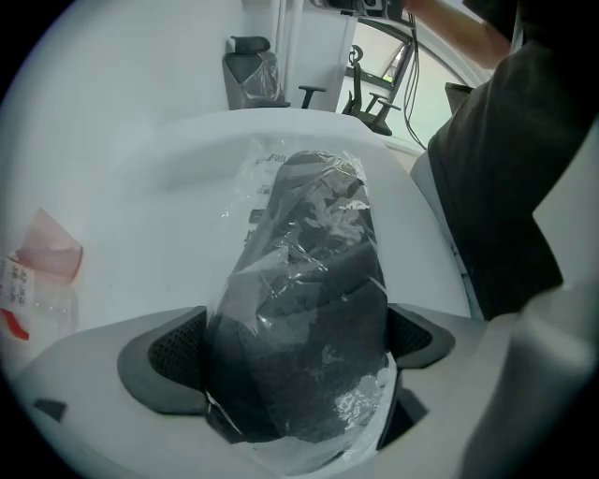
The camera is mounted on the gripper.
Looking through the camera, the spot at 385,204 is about 6.2 in away.
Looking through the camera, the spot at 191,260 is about 4.0 in away.
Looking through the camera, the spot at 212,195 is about 5.4 in away.
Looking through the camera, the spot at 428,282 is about 4.6 in away.
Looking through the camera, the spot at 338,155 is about 7.6 in away.
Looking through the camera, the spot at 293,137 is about 8.3 in away.
